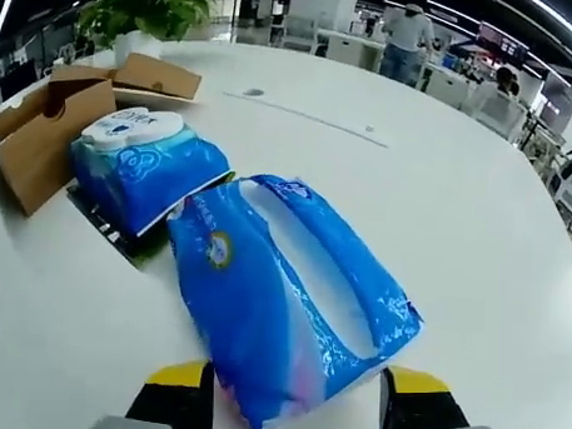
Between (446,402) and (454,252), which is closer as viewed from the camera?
(446,402)

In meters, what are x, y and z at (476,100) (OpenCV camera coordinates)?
(1.838, -1.199, 1.945)

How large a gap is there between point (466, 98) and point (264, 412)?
3165 millimetres

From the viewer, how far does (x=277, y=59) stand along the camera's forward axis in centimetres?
73.1

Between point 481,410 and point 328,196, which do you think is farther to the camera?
point 328,196

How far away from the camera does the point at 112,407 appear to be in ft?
0.310

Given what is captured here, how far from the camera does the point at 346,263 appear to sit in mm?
115

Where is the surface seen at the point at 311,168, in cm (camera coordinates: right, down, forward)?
(2.6, -4.9, 27.8)

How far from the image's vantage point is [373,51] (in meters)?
2.689

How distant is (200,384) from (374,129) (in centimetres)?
40.8

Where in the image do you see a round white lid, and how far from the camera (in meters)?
(137, 129), 0.170 meters

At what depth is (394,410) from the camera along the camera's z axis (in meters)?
0.062

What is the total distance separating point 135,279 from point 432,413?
184mm

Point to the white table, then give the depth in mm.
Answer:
[486, 235], 242 mm

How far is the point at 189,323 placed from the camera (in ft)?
0.469

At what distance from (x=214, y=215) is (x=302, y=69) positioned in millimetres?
660

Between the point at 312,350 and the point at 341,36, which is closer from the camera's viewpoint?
the point at 312,350

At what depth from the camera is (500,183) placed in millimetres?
361

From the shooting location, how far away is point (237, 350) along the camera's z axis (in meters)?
0.098
